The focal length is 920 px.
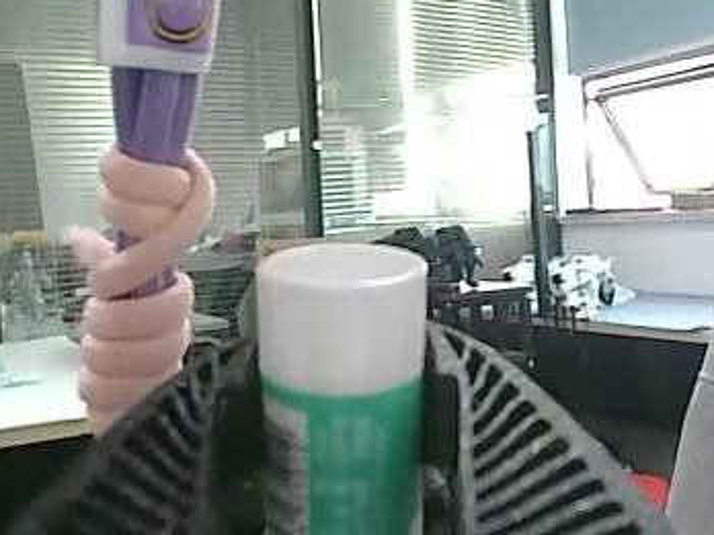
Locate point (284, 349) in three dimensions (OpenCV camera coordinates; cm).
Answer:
(-0.9, 1.1, 12.1)

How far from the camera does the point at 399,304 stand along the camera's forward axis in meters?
0.120

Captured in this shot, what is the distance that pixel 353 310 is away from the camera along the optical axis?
11.7 cm

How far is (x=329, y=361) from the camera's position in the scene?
0.118 metres

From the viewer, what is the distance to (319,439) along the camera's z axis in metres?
0.121

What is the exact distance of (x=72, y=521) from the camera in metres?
0.097

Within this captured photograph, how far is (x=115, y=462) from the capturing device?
0.104 metres

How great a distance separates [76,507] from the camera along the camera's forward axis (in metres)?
0.098

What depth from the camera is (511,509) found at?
0.316 ft

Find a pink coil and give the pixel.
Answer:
(144, 300)
